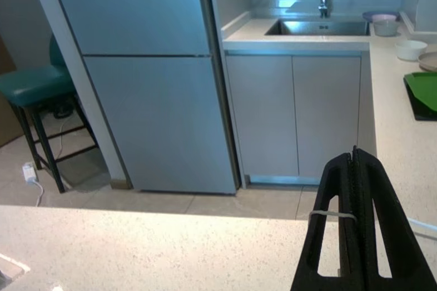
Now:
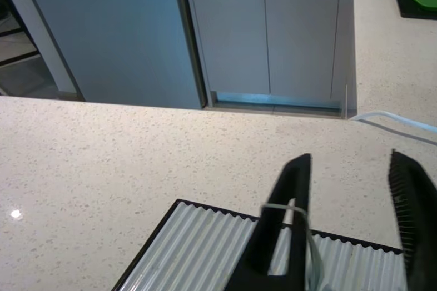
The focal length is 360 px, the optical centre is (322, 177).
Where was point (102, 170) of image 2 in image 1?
[174, 275]
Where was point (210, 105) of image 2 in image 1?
[244, 187]
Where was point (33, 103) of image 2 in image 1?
[117, 215]
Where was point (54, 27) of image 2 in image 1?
[114, 126]
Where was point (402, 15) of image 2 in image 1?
[416, 118]
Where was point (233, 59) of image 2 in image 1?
[266, 146]
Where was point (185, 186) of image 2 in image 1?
[242, 289]
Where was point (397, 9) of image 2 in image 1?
[412, 113]
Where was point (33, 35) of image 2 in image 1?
[95, 132]
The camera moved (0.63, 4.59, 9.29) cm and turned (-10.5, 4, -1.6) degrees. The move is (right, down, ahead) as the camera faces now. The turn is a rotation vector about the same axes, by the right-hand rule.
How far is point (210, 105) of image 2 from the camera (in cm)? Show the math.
In image 1: (244, 187)
Lens distortion: small
Without the rotation = (244, 187) rotated by (10.5, -4, 1.6) degrees = (217, 118)
Parallax in y = 118 - 105 = 13 px
Pixels from centre = 118 - 177 = -59 px
Depth = (focal length * move down - pixels from centre * move ahead) / parallax = (360 * 4.59 - (-59) * 9.29) / 13 = (1652.4 - (-548.11)) / 13 = 2200.51 / 13 = 169.3 cm
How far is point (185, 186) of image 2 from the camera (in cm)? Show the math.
In image 1: (242, 289)
Lens distortion: small
Without the rotation = (242, 289) rotated by (10.5, -4, 1.6) degrees = (217, 219)
Parallax in y = 219 - 186 = 33 px
Pixels from centre = 219 - 177 = 42 px
Depth = (focal length * move down - pixels from centre * move ahead) / parallax = (360 * 4.59 - 42 * 9.29) / 33 = (1652.4 - 390.18) / 33 = 1262.22 / 33 = 38.2 cm
